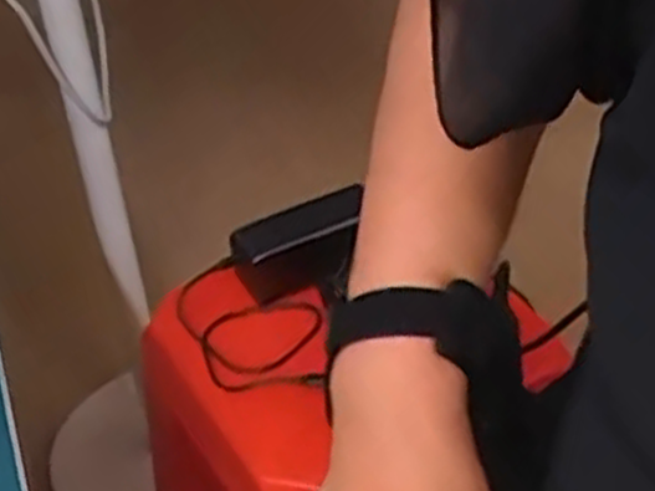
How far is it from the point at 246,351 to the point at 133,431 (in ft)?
1.854

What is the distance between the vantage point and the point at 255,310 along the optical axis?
0.800 metres

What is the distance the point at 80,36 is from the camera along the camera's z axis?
1.012m

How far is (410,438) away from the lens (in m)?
0.398

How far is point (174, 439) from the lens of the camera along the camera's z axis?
1.032m

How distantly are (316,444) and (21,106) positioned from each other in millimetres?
799

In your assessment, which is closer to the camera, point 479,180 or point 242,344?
point 479,180

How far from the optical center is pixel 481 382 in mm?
419

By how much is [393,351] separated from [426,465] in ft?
0.154

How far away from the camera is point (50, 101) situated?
55.37 inches

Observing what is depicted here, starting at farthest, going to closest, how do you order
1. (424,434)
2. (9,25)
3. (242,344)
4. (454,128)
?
(9,25) → (242,344) → (424,434) → (454,128)

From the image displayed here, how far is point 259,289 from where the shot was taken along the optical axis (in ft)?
2.602

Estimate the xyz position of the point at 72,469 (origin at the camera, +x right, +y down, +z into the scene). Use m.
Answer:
(-0.319, 0.280, 1.234)

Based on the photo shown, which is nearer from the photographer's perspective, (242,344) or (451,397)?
(451,397)

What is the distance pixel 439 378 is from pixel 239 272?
1.313ft

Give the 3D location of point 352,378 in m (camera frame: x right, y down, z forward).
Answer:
(0.010, 0.055, 0.409)

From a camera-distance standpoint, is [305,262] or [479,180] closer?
[479,180]

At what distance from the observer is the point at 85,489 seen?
1.228 m

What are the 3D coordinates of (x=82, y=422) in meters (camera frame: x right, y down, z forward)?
(-0.315, 0.227, 1.266)

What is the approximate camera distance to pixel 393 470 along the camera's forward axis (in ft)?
1.308

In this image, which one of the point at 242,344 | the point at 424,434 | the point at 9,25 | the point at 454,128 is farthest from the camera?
the point at 9,25

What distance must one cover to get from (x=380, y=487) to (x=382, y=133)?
155mm

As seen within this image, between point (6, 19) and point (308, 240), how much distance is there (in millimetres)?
587
